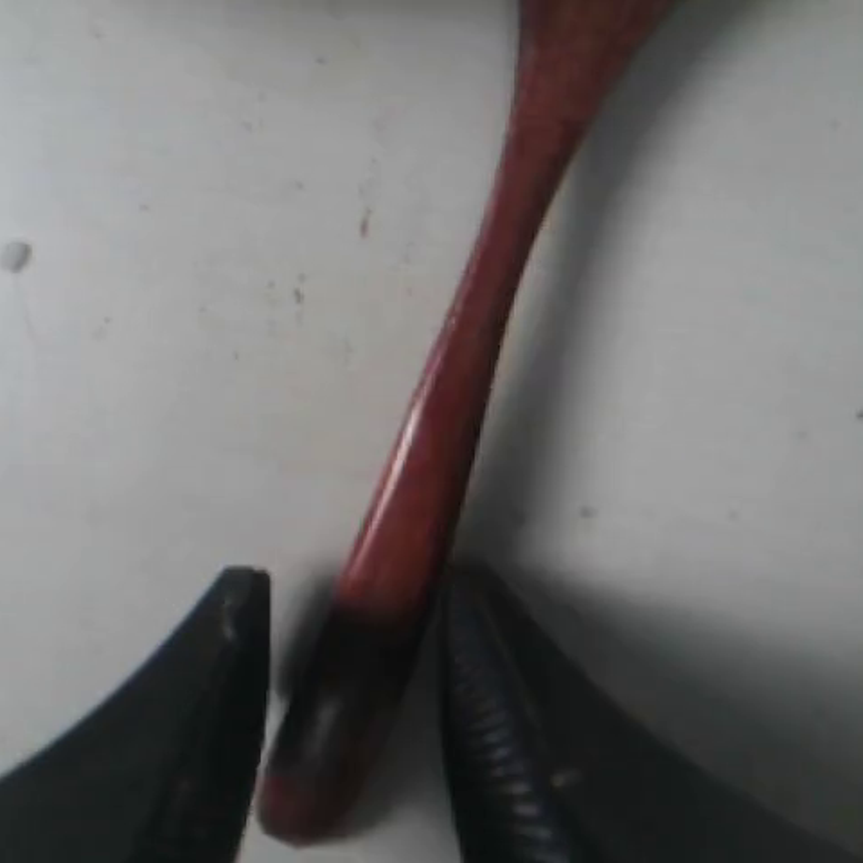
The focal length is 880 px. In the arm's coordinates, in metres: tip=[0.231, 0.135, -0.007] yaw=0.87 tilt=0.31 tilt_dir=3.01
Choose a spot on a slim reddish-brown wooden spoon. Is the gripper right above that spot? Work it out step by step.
Slim reddish-brown wooden spoon: pixel (578, 44)
Where the gripper would land: (362, 629)
Gap right in the image ≈ 0.026 m
Gap up in the image ≈ 0.078 m
Image right, in the arm's axes = (cos(yaw), sin(yaw)) = (cos(0.87), sin(0.87)) = (0.645, 0.764)
Image up, in the arm's axes = (-sin(yaw), cos(yaw)) = (-0.764, 0.645)
Move = gap right × image right + gap up × image up = 0.026 × (0.645, 0.764) + 0.078 × (-0.764, 0.645) = (-0.043, 0.070) m
Target = tip + move = (0.231, 0.135) + (-0.043, 0.070) = (0.188, 0.205) m
Length of the move = √((-0.043)² + 0.070²) = 0.082 m
Lined up (within 0.02 m)? 0.082 ≥ 0.02, so no
